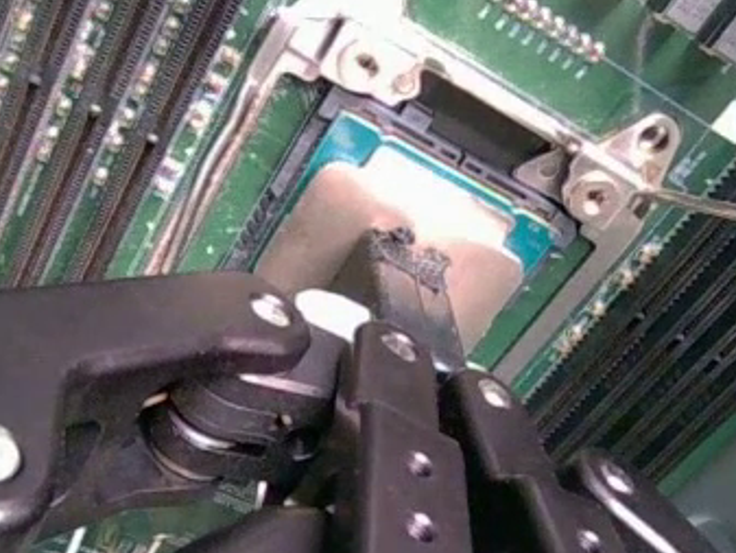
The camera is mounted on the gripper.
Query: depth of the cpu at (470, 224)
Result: about 15.1 centimetres
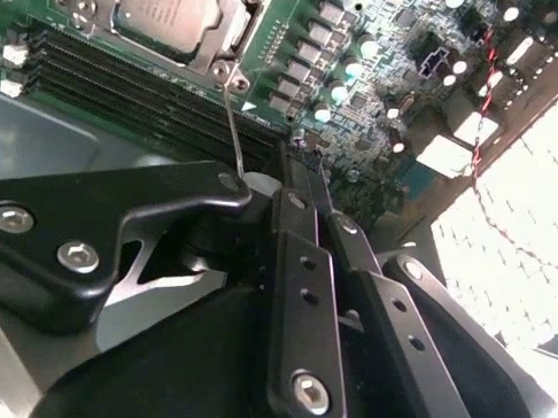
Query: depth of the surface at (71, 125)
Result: about 24.9 centimetres
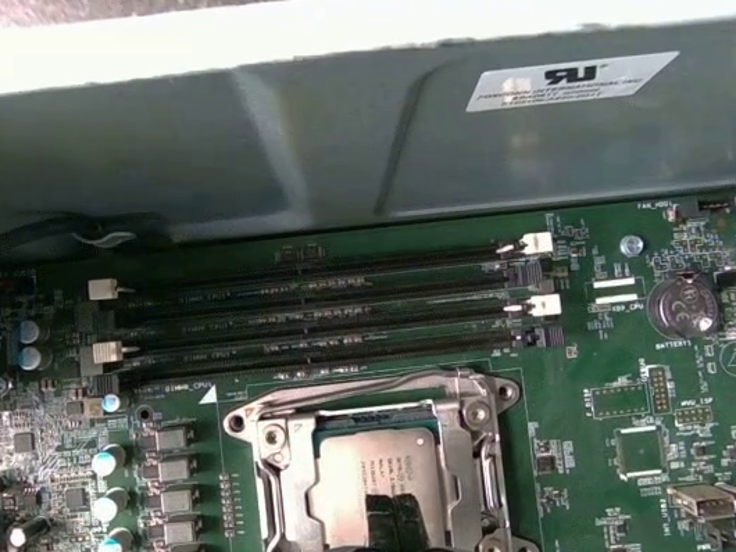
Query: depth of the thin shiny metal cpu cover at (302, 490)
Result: about 18.2 centimetres
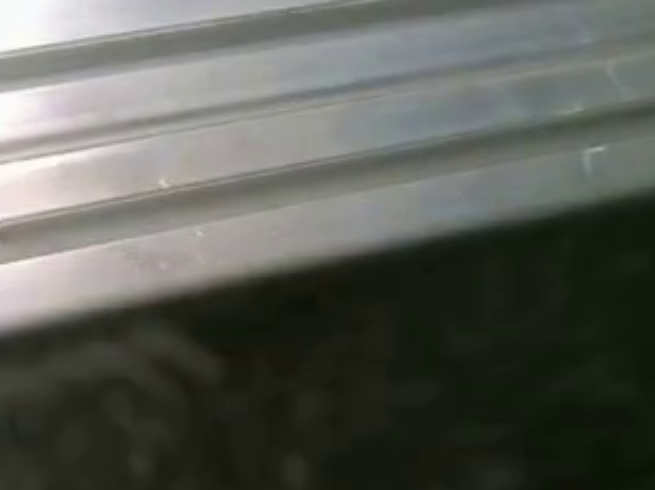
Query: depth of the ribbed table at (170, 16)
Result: about 21.6 centimetres
